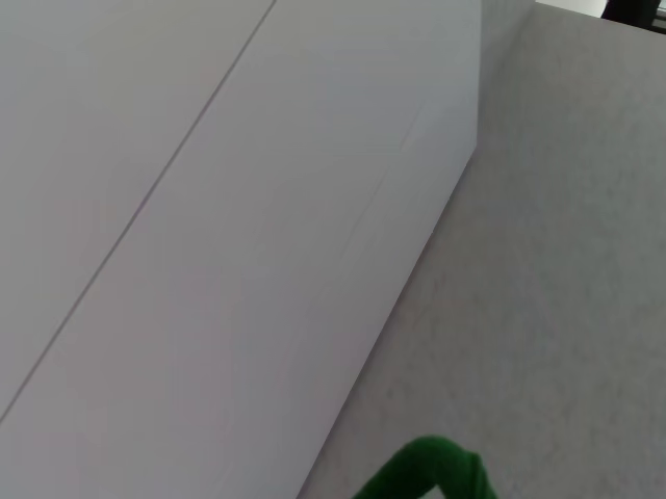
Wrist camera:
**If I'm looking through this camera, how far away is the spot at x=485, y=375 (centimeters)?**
About 110.3cm.

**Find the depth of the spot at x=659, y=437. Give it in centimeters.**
About 101.0cm.

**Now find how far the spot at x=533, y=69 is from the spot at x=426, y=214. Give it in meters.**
About 0.430m.

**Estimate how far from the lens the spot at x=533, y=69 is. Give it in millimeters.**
About 1285mm.

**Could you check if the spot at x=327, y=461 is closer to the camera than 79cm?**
No.

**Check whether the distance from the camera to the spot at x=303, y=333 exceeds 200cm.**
No.

